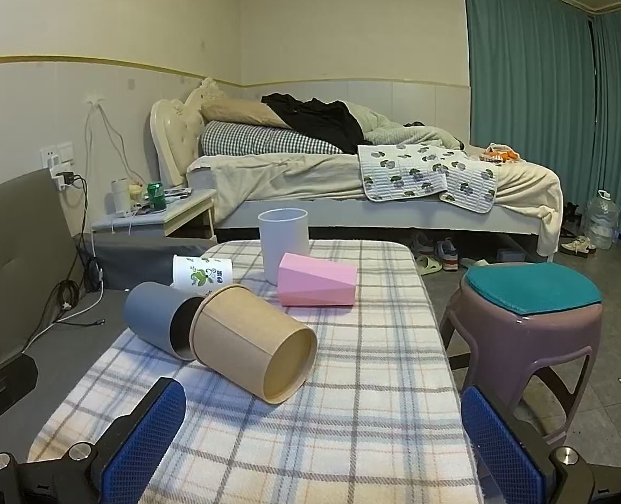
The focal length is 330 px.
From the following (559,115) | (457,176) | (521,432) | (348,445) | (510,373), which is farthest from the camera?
(559,115)

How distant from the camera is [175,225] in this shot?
1.232 metres

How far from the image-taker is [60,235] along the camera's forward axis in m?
0.842

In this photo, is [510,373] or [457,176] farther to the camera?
[457,176]

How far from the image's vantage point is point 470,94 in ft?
8.439

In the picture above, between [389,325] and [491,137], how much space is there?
10.013ft

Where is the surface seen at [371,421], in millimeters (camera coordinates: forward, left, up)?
(243, -50, -138)

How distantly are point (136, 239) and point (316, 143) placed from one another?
1.032 meters

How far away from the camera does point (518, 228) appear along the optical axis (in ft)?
4.736

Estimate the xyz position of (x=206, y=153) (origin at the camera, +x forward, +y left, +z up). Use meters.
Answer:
(1.747, 0.579, 0.559)

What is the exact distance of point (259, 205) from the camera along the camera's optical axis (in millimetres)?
1607

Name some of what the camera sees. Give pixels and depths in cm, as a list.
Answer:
- teal cushion [533, 288]: 51.9 cm
- tan cup [253, 342]: 24.8 cm
- pink angular cup [317, 281]: 39.9 cm
- blue-grey cup [153, 320]: 31.3 cm
- white printed cup [203, 273]: 42.3 cm

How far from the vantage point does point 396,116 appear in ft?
9.008

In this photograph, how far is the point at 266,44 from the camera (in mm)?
2632

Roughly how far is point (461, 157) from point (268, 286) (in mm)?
1389

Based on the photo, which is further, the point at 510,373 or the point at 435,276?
the point at 435,276

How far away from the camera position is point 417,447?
212mm

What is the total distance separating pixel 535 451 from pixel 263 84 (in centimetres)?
319.3
